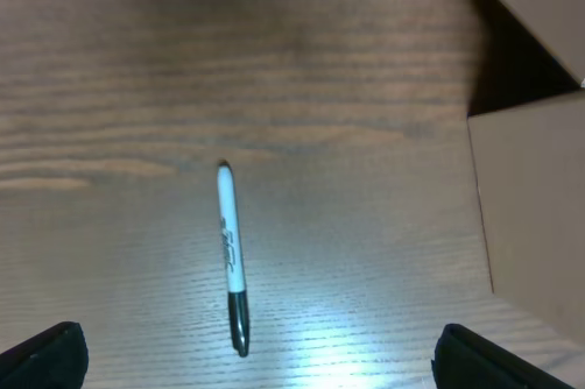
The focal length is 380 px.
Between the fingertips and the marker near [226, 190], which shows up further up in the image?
the marker near [226, 190]
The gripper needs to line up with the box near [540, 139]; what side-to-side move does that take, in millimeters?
152 millimeters right
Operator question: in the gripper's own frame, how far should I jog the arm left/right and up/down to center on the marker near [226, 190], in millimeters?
20 millimeters left, 28 millimeters down
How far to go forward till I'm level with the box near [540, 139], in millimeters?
roughly 126 millimeters
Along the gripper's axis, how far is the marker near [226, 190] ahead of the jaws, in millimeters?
roughly 165 millimeters
